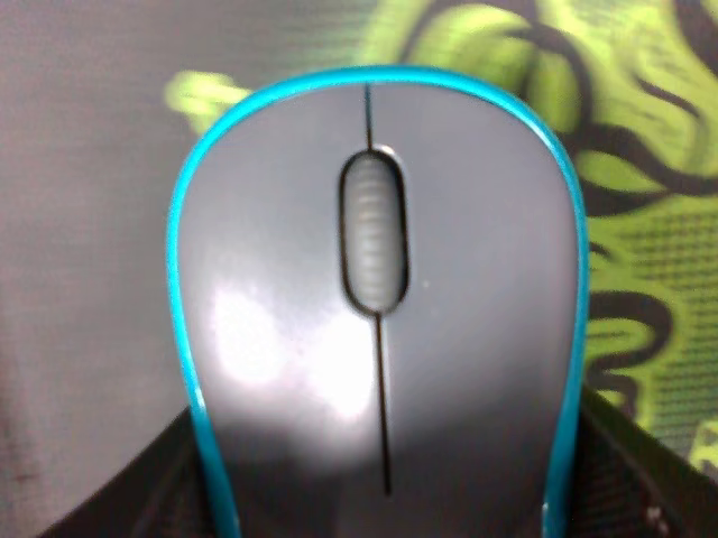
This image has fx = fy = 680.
Operator: How much distance separates the camera from the point at (659, 18) in cm? Digits only.
Robot: 14.9
Operator: How much distance separates the camera from the point at (553, 491) in cm? Digits only.
Robot: 9.1
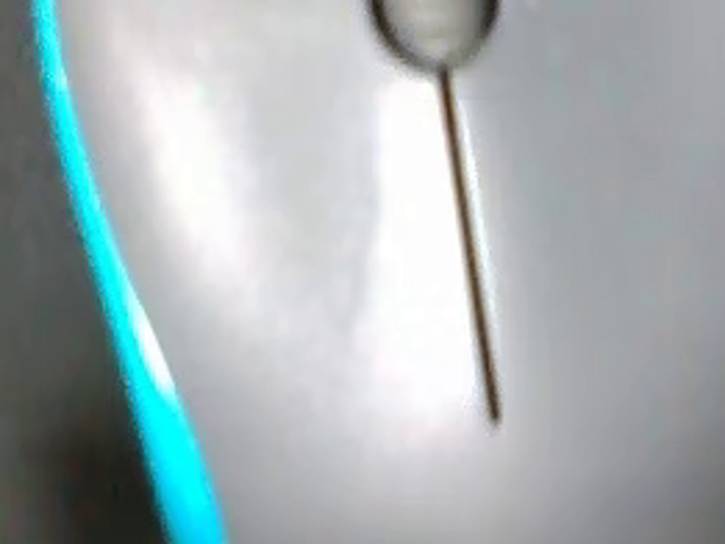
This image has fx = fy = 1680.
Operator: How much distance separates the camera from the point at (15, 378) in cm? Digits only.
Robot: 15.4
Operator: How much distance separates the camera from the point at (498, 309) in cm? Digits only.
Robot: 11.0
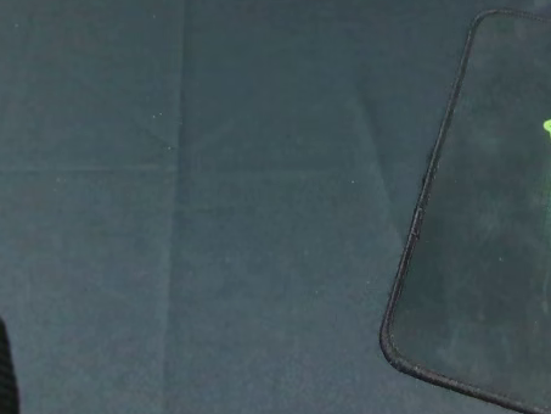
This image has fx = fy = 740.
Operator: How much distance separates the camera from the point at (383, 244) in cm? Digits only.
Robot: 39.0
Operator: How much distance separates the camera from the point at (131, 178) in cm? Digits only.
Robot: 41.1
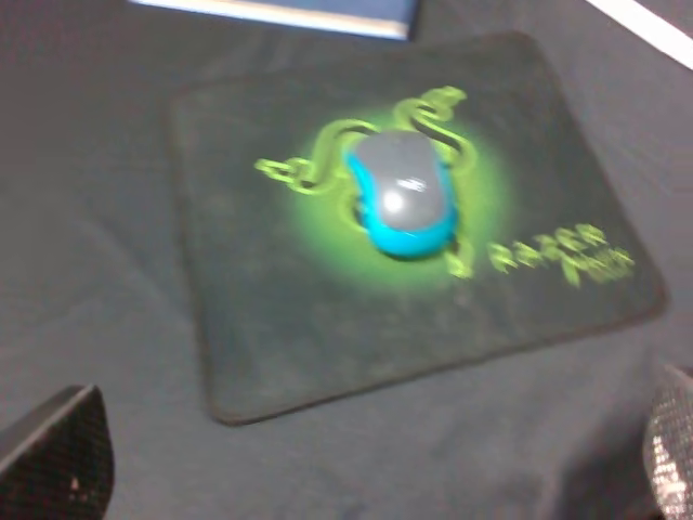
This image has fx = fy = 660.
Operator: How much distance separates the camera from the point at (158, 86) in cm? Digits only.
Robot: 46.8
Operator: How much distance separates the camera from the point at (334, 138) in cm? Digits only.
Robot: 44.8
